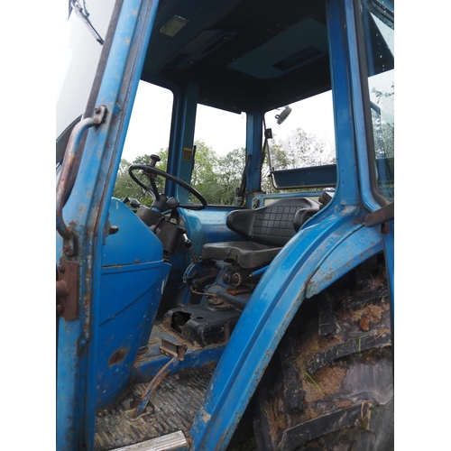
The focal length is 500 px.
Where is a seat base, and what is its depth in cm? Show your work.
Location: (240, 253)
Edge pixels: (202, 250), (275, 255)
Span in pixels = √((275 - 202)² + (255 - 250)²) = 73 px
Actual span ≈ 37.5 cm
Depth = focal length · actual span / span in pixels = 500 · 37.5 / 73 = 256.8 cm
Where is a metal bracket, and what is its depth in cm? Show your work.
Location: (69, 180)
Edge pixels: (65, 254), (97, 106)
Span in pixels = √((97 - 65)² + (254 - 106)²) = 151 px
Actual span ≈ 44.1 cm
Depth = focal length · actual span / span in pixels = 500 · 44.1 / 151 = 146.0 cm
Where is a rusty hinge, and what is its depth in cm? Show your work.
Location: (67, 289)
Edge pixels: (67, 318), (68, 261)
Span in pixels = √((68 - 67)² + (318 - 261)²) = 57 px
Actual span ≈ 17.3 cm
Depth = focal length · actual span / span in pixels = 500 · 17.3 / 57 = 151.8 cm
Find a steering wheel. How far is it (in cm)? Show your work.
Location: (170, 177)
Edge pixels: (130, 166), (206, 207)
Span in pixels = √((206 - 130)² + (207 - 166)²) = 86 px
Actual span ≈ 40.6 cm
Depth = focal length · actual span / span in pixels = 500 · 40.6 / 86 = 236.0 cm
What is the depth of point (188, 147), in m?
3.258
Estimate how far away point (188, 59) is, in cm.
298.6
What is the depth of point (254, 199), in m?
3.325
